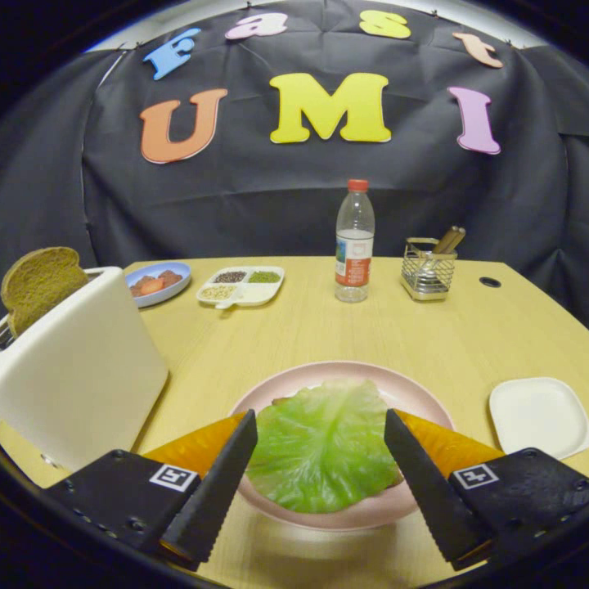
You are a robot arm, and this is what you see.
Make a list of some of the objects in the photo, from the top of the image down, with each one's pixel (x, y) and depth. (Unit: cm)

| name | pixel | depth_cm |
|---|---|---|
| plastic bottle | [355, 224] | 40.2 |
| metal wire basket | [426, 275] | 45.3 |
| white divided plate | [245, 294] | 46.9 |

